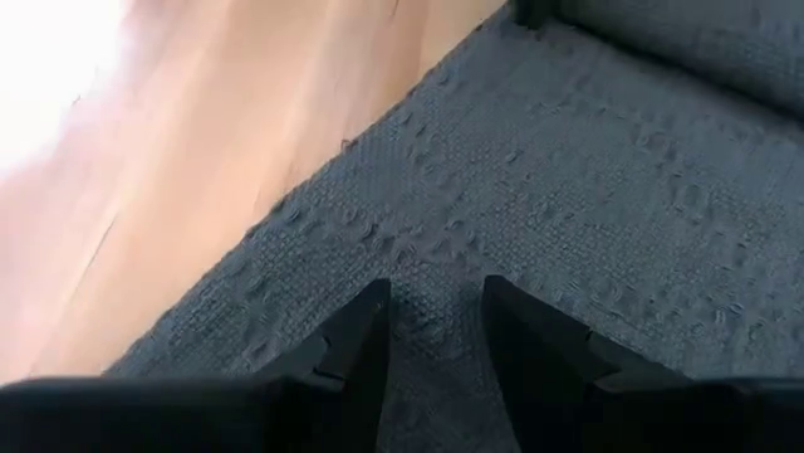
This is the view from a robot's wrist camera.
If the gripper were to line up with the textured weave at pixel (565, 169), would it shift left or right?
Pretty sure it's right.
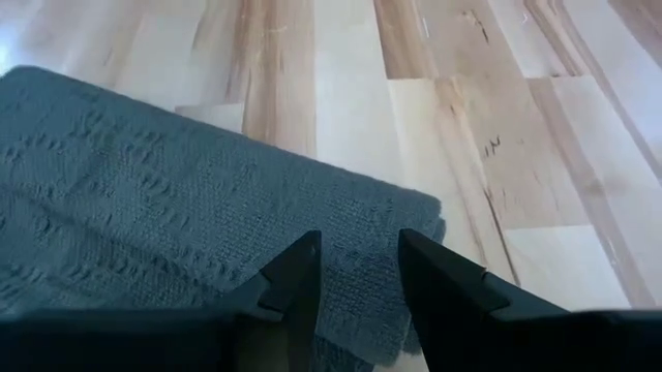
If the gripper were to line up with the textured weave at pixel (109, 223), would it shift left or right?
Pretty sure it's left.
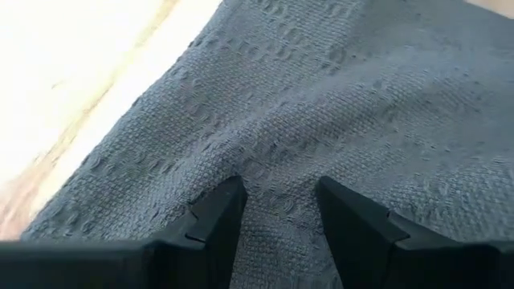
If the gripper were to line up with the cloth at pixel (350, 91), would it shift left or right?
Pretty sure it's right.
